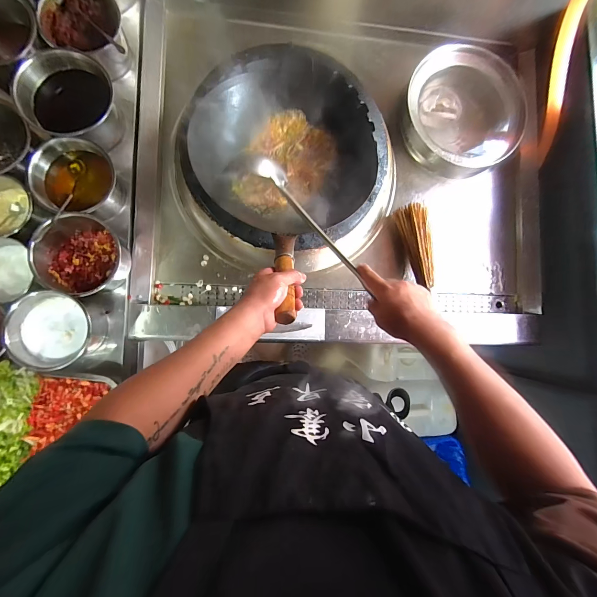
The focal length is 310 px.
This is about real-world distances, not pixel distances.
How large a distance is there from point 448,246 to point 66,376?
105.9 centimetres

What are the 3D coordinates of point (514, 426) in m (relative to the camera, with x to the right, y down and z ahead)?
(0.247, 0.147, 0.352)

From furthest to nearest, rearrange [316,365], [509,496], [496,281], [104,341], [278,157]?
[316,365], [496,281], [278,157], [104,341], [509,496]

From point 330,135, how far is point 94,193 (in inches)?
21.21

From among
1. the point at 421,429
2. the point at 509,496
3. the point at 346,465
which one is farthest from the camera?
the point at 421,429

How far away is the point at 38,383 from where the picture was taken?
1.894 ft

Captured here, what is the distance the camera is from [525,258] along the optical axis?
0.80 m

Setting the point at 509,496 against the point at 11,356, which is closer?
the point at 509,496

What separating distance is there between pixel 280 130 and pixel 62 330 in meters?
0.63

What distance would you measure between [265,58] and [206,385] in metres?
0.69

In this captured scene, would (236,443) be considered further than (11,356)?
No

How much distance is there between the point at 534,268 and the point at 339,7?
982mm

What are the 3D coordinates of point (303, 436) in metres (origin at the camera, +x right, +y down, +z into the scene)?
(0.004, 0.123, 0.271)

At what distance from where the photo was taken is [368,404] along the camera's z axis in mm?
345

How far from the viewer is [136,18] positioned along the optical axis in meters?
0.73

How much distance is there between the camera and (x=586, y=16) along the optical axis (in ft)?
2.37

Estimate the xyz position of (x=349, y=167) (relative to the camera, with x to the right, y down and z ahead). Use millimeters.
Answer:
(105, -270, 631)

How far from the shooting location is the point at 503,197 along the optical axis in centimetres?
83.2

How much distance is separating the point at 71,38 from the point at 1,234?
418 mm

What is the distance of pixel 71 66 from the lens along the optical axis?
0.58m

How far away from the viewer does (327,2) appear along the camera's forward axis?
37.87 inches

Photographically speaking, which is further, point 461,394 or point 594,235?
point 594,235

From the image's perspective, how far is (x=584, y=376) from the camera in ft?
2.24
